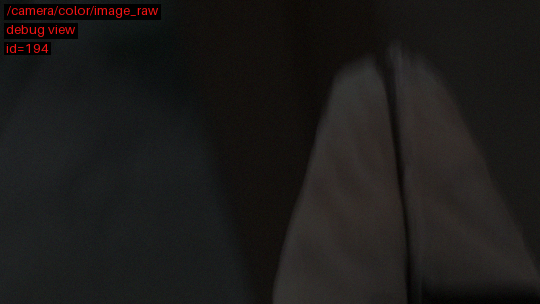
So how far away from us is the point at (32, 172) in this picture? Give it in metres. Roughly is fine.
Approximately 1.8 m.

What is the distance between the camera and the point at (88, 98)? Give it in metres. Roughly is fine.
Approximately 2.0 m.

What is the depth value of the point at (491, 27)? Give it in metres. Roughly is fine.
Approximately 2.1 m.

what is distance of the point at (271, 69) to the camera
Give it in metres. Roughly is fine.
Approximately 0.5 m.

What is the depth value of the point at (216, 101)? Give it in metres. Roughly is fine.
Approximately 0.5 m.

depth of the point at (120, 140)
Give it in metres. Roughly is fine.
Approximately 1.9 m.

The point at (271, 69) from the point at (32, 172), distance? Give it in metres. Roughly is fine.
Approximately 1.5 m.

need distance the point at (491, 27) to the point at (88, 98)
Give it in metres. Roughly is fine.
Approximately 1.3 m.

